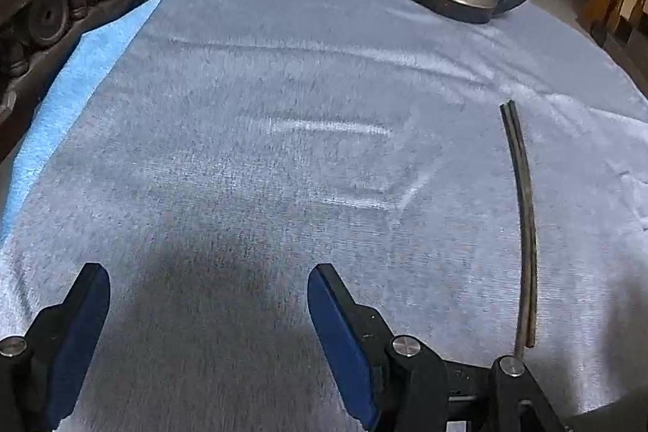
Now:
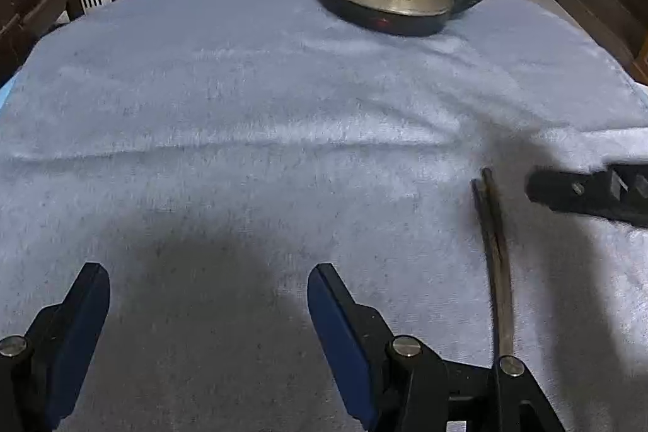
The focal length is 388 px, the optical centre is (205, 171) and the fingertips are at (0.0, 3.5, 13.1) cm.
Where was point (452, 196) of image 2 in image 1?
[486, 109]
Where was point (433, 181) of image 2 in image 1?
[474, 99]
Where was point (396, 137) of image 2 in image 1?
[450, 71]
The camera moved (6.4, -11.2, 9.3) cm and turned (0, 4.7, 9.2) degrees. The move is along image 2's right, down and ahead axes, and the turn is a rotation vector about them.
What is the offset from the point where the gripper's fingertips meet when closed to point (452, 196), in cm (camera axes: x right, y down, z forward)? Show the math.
In image 1: (486, 109)
Lens distortion: too large to triangulate
Estimated depth ≈ 21.3 cm
Right of the camera ≈ 15.9 cm
Down from the camera ≈ 1.6 cm
From the fingertips = (right, down, depth) − fingertips = (15.9, 1.6, 21.3) − (0.0, 3.5, 13.1) = (15.9, -1.9, 8.2) cm
Between the fingers? no
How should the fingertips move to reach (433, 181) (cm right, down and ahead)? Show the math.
In image 1: (474, 99)
Lens distortion: too large to triangulate
Estimated depth ≈ 22.2 cm
Right of the camera ≈ 15.0 cm
Down from the camera ≈ 0.7 cm
From the fingertips = (right, down, depth) − fingertips = (15.0, 0.7, 22.2) − (0.0, 3.5, 13.1) = (15.0, -2.8, 9.1) cm
Between the fingers? no
